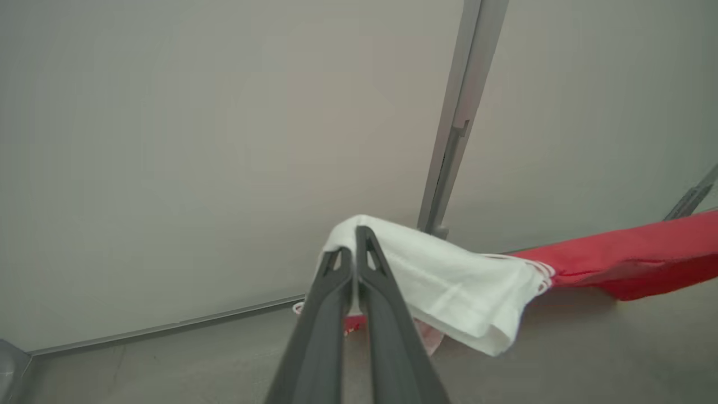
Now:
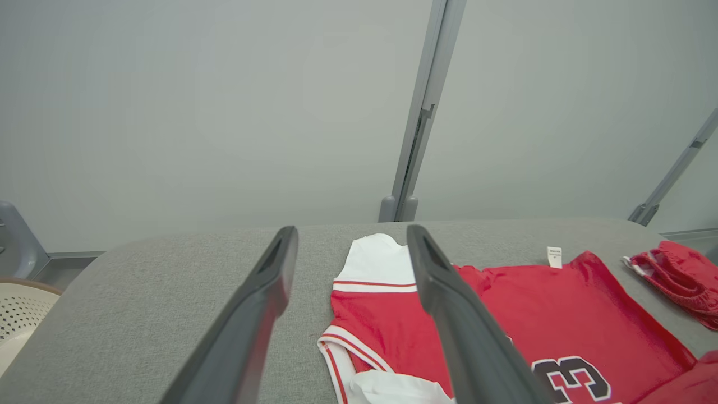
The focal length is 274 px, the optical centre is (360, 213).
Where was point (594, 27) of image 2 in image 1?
out of view
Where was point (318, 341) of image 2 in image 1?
out of view
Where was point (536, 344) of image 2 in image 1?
out of view
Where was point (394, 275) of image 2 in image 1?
out of view
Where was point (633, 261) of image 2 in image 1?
out of view
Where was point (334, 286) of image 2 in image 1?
out of view
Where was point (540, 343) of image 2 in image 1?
out of view
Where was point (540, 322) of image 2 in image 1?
out of view
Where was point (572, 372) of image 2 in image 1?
out of view
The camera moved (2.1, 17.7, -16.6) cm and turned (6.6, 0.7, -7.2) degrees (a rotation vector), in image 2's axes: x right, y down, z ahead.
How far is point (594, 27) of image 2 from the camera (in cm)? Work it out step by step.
Same point in image 1: out of view, so can't triangulate
Depth: about 62.7 cm
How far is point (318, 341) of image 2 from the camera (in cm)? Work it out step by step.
Same point in image 1: out of view, so can't triangulate
Depth: about 27.1 cm
